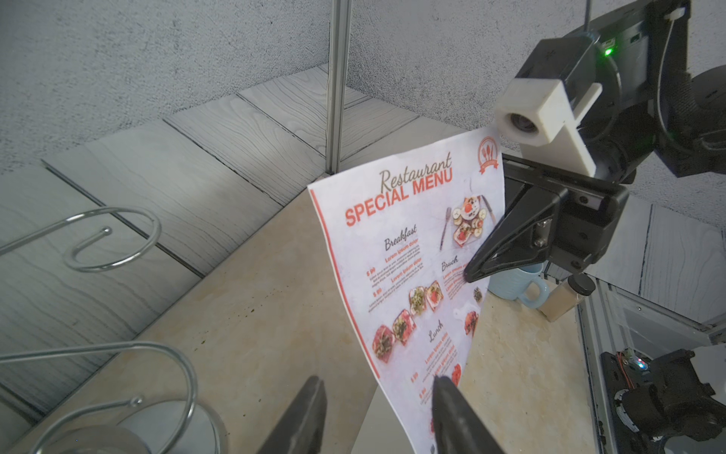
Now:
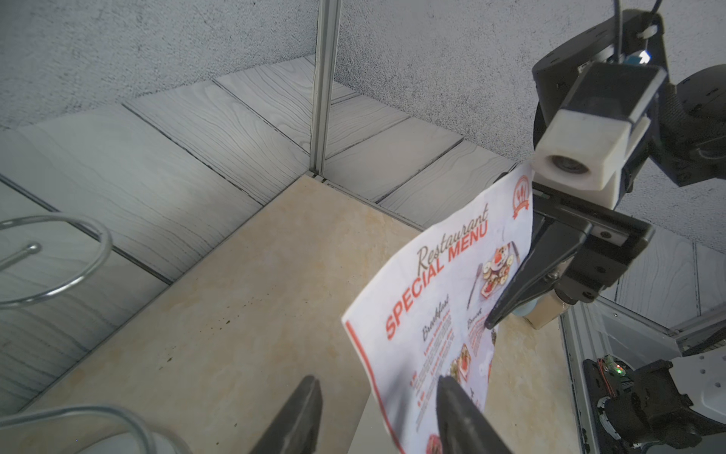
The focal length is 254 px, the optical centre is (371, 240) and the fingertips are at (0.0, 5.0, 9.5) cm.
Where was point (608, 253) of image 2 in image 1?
[586, 217]
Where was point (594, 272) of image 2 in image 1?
[578, 239]
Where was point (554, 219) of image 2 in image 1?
[533, 185]
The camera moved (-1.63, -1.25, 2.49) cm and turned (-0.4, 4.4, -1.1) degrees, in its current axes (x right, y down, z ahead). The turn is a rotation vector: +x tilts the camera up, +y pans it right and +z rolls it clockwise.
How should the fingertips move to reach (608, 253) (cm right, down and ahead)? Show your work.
In image 1: (586, 217)
Lens distortion: small
Without the rotation = (586, 217) rotated by (0.4, -4.4, 1.1) degrees = (555, 220)
Disparity in x = 555 − 608 = -53 px
Pixels from centre = 555 − 371 = 184 px
Depth = (focal length × move right − pixels from centre × move ahead) ÷ disparity = (254 × (-1.63) − 184 × 2.49) ÷ (-53) = (-414.02 − 458.16) ÷ (-53) = -872.18 ÷ (-53) = 16.5 cm
Right of the camera = (x − centre x) × depth ÷ focal length = (608 − 371) × 16.5 ÷ 254 = 15.4 cm
Down from the camera = (y − centre y) × depth ÷ focal length = (253 − 240) × 16.5 ÷ 254 = 0.8 cm
From the fingertips = (right, down, depth) − fingertips = (15.4, 0.8, 16.5) − (0.0, 5.0, 9.5) = (15.4, -4.2, 7.0) cm
Is that point where the fingertips would close? no
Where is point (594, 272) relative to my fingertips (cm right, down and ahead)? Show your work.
In image 1: (578, 239)
Lens distortion: small
Without the rotation = (578, 239) rotated by (0.4, -4.4, 1.1) degrees = (547, 241)
Disparity in x = 547 − 594 = -47 px
Pixels from centre = 547 − 371 = 176 px
Depth = (focal length × move right − pixels from centre × move ahead) ÷ disparity = (254 × (-1.63) − 176 × 2.49) ÷ (-47) = (-414.02 − 438.24) ÷ (-47) = -852.26 ÷ (-47) = 18.1 cm
Right of the camera ≈ 16.0 cm
Down from the camera ≈ 2.1 cm
From the fingertips = (right, down, depth) − fingertips = (16.0, 2.1, 18.1) − (0.0, 5.0, 9.5) = (16.0, -2.9, 8.6) cm
Is that point where the fingertips would close? no
